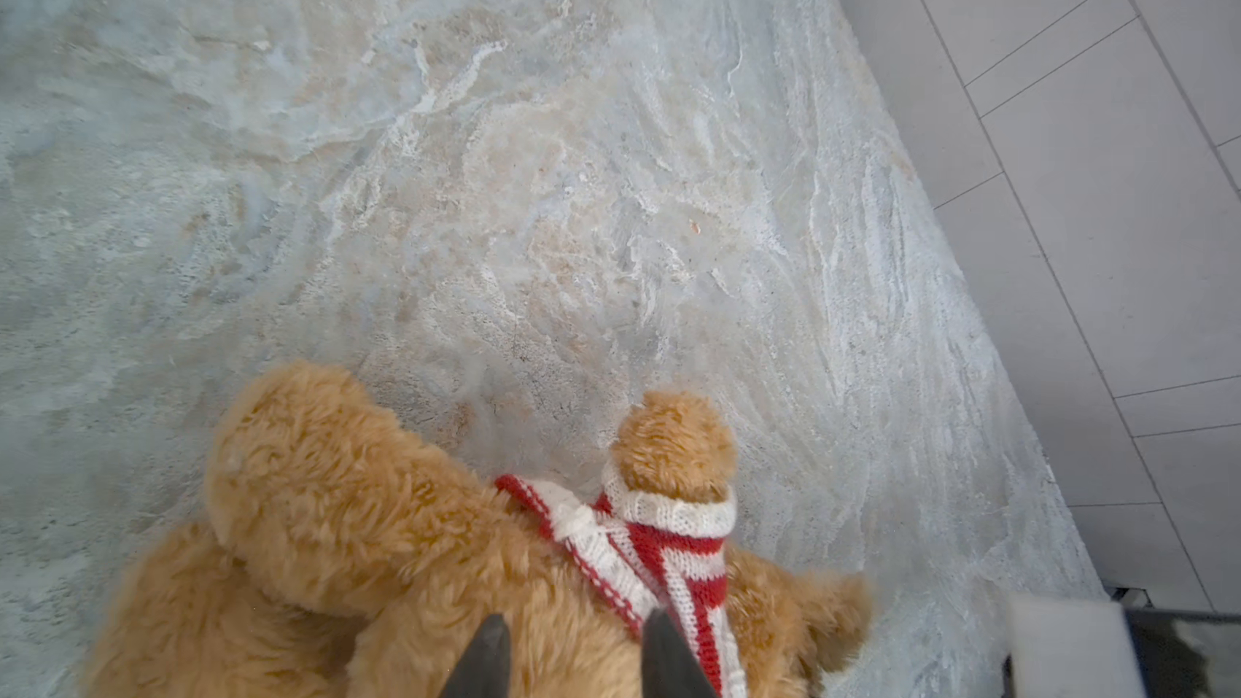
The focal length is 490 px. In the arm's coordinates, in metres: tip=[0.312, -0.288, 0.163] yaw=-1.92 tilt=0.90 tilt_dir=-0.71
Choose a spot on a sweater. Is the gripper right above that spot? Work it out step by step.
Sweater: at (662, 556)
Going straight down, the gripper lands at: (430, 588)
Error right in the image ~ 0.054 m
Error up in the image ~ 0.013 m
Image right, in the arm's axes = (cos(yaw), sin(yaw)) = (cos(-1.92), sin(-1.92)) = (-0.342, -0.940)
Image up, in the arm's axes = (-sin(yaw), cos(yaw)) = (0.940, -0.342)
Move = error right * image right + error up * image up = 0.054 * (-0.342, -0.940) + 0.013 * (0.940, -0.342) = (-0.006, -0.055) m
Target = tip + move = (0.312, -0.288) + (-0.006, -0.055) = (0.306, -0.343) m
Length of the move = sqrt((-0.006)**2 + (-0.055)**2) = 0.055 m
Lined up (within 0.02 m)? 0.055 >= 0.02, so no
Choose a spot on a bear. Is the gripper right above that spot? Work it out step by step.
Bear: at (352, 511)
Going straight down, the gripper lands at: (430, 588)
Error right in the image ~ -0.040 m
Error up in the image ~ 0.026 m
Image right, in the arm's axes = (cos(yaw), sin(yaw)) = (cos(-1.92), sin(-1.92)) = (-0.342, -0.940)
Image up, in the arm's axes = (-sin(yaw), cos(yaw)) = (0.940, -0.342)
Move = error right * image right + error up * image up = -0.040 * (-0.342, -0.940) + 0.026 * (0.940, -0.342) = (0.038, 0.029) m
Target = tip + move = (0.312, -0.288) + (0.038, 0.029) = (0.350, -0.259) m
Length of the move = sqrt(0.038**2 + 0.029**2) = 0.048 m
Lined up (within 0.02 m)? 0.048 >= 0.02, so no
